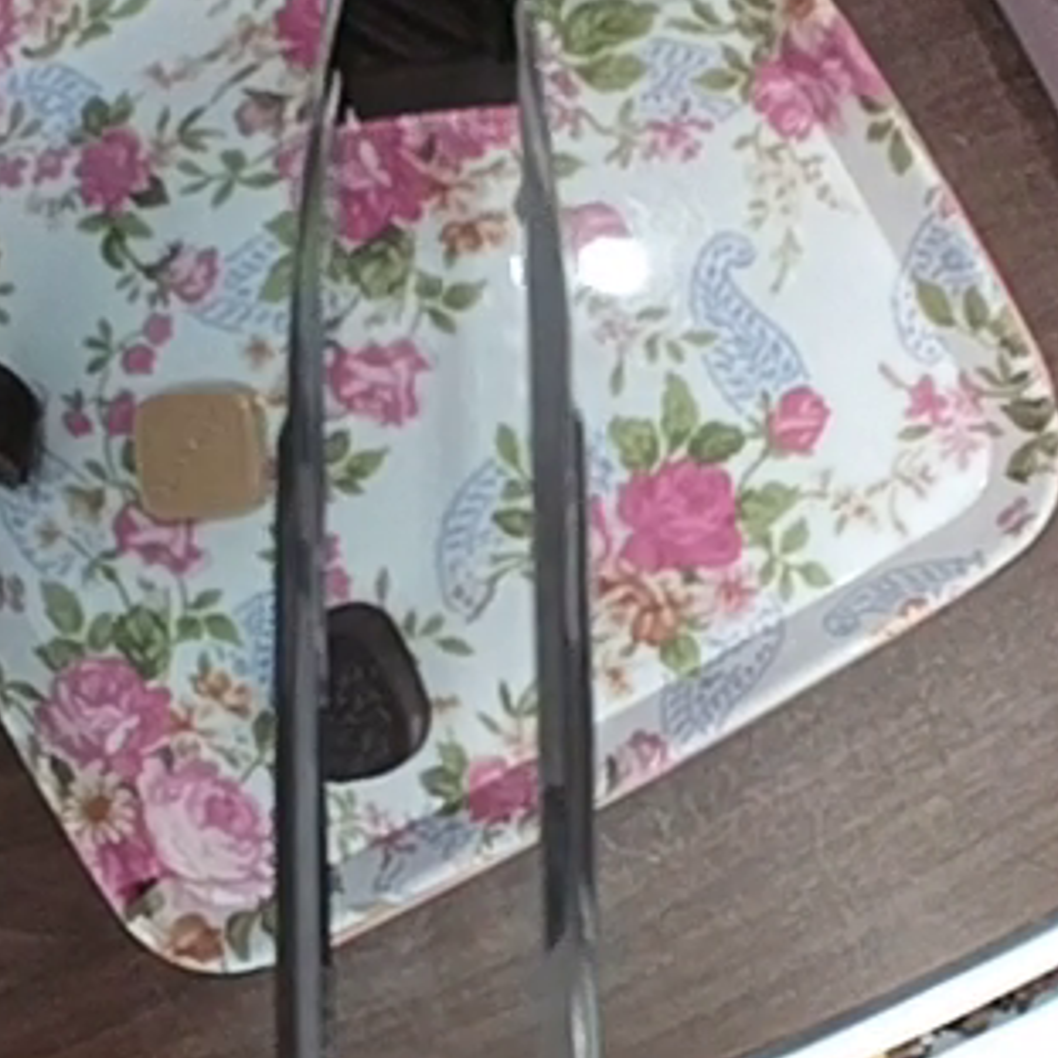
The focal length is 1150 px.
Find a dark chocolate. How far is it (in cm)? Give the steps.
Position in the image: (375, 719)
Edges: (375, 607), (375, 777)
Span in pixels = 777 - 607 = 170 px
True span ~ 3.3 cm
Depth = focal length * true span / span in pixels = 1150 * 3.3 / 170 = 22.3 cm
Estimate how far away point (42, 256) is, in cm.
22.6
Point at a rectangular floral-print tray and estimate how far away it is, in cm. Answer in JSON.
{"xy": [814, 396], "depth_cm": 21.6}
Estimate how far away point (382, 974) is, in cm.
23.9
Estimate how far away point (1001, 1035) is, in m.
0.229
